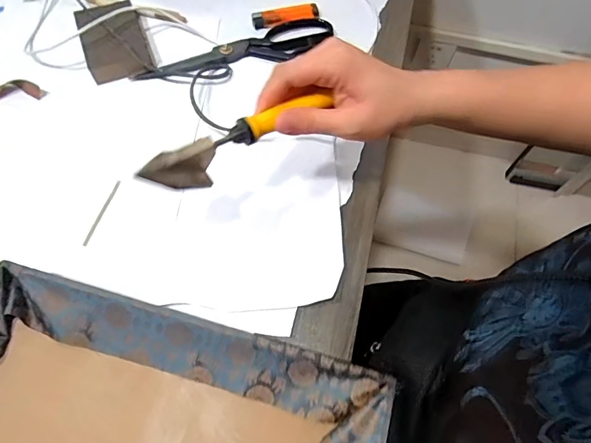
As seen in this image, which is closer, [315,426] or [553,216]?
[315,426]

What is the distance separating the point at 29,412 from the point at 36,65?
1.270ft

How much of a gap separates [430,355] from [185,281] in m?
0.241

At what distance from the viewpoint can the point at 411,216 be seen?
116.7 centimetres

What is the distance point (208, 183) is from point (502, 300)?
220 millimetres

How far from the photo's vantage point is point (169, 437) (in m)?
0.341

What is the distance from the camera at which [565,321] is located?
22.5 centimetres

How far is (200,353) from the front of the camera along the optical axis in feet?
1.165

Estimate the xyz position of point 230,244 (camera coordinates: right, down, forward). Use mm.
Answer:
(-63, 23, 411)

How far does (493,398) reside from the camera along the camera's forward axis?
0.753ft

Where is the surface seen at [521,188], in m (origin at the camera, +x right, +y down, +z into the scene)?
(0.671, -0.097, 1.248)

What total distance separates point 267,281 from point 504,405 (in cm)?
23.0

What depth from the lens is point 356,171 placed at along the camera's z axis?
44.8cm

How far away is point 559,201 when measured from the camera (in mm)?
1229

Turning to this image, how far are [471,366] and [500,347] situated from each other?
2.4 cm

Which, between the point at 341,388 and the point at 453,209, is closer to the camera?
the point at 341,388

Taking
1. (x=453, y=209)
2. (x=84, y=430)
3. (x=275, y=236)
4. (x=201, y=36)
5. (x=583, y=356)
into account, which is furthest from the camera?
(x=453, y=209)

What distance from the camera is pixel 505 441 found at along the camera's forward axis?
0.212 m

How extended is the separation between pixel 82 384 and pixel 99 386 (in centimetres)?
1.4

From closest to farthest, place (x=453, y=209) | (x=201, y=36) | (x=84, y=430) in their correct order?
(x=84, y=430) → (x=201, y=36) → (x=453, y=209)

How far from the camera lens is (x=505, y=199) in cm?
120.7

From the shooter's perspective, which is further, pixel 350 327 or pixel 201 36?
pixel 201 36

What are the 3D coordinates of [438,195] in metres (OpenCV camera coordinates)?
(0.394, -0.071, 1.162)
